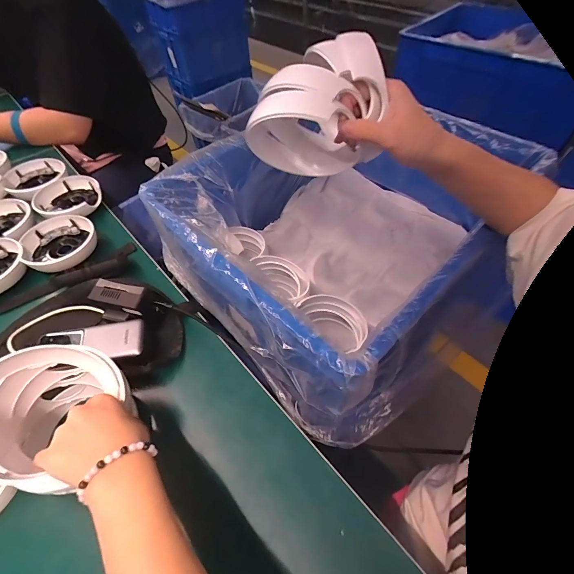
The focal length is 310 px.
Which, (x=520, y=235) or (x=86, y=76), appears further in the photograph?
(x=86, y=76)

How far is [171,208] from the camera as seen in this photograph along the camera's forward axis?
43.9cm

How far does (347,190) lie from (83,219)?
537 mm

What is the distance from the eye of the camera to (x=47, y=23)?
791 millimetres

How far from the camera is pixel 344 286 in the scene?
58.8 centimetres

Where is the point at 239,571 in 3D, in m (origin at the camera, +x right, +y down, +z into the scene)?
(-0.045, 0.265, 0.289)

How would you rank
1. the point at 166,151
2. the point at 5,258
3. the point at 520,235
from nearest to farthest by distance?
the point at 520,235 < the point at 5,258 < the point at 166,151

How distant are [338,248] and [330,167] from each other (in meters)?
0.274

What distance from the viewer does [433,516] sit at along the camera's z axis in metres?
0.431

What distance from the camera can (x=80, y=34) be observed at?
0.830 metres

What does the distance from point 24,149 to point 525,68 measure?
4.492ft

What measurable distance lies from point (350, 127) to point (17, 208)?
650 millimetres

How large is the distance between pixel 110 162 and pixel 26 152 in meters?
0.266

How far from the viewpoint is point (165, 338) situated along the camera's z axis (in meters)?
0.452

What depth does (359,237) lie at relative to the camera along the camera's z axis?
649 mm

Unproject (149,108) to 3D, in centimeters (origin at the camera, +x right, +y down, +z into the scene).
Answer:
(-44.5, -57.7, 99.8)

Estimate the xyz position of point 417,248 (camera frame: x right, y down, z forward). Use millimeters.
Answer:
(260, -76, 618)

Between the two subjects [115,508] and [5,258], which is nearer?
[115,508]

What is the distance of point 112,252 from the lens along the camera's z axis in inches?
21.48

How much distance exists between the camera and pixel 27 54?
31.45 inches

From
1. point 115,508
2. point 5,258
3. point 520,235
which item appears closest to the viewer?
point 115,508

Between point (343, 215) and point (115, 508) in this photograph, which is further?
point (343, 215)

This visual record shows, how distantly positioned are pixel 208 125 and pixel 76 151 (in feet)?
3.496
